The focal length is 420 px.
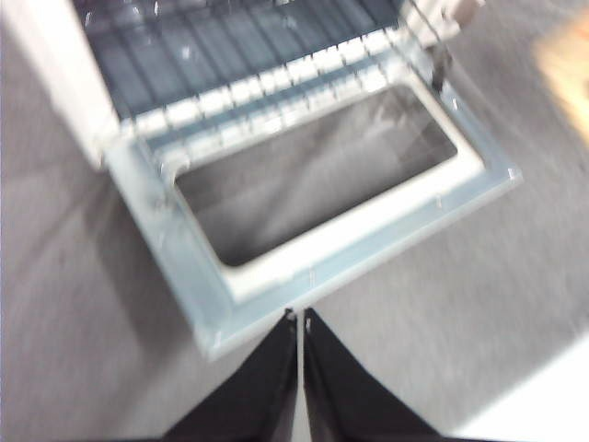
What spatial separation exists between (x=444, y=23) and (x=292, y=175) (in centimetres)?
20.6

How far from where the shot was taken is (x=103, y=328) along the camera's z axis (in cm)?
29.3

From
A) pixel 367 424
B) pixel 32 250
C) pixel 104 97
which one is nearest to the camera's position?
pixel 367 424

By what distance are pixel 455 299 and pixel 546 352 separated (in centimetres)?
8.4

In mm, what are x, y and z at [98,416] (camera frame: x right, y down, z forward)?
(-131, 127, 272)

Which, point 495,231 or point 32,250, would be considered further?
point 495,231

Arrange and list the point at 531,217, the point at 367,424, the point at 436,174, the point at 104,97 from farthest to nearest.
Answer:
1. the point at 531,217
2. the point at 436,174
3. the point at 104,97
4. the point at 367,424

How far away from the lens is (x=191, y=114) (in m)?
0.315

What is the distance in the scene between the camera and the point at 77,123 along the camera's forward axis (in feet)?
0.843

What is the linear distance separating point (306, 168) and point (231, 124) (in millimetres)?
77

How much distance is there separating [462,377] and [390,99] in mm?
260

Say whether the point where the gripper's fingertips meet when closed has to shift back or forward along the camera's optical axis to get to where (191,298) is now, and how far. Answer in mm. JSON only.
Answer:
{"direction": "forward", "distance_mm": 135}

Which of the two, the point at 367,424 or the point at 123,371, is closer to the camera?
the point at 367,424

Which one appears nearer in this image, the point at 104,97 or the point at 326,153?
the point at 104,97

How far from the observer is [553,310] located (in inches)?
14.19

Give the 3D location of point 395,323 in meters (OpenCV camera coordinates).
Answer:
(0.074, 0.081, 0.331)

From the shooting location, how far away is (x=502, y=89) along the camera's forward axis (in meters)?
0.448

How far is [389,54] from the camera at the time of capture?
395mm

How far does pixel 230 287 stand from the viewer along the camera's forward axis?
27.7 cm

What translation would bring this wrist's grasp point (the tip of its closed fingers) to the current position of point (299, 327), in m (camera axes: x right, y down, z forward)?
(-0.001, 0.025, 0.071)

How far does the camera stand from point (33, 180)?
1.060ft

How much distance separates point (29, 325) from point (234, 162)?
19.2 cm

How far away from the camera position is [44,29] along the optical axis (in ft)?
0.626

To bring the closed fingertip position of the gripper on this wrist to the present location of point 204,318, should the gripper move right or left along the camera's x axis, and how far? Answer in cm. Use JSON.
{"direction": "left", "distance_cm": 6.1}

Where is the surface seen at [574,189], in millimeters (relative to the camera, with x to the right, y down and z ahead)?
(270, -32, 416)

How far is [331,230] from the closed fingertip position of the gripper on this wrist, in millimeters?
177

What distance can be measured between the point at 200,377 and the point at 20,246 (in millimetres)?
161
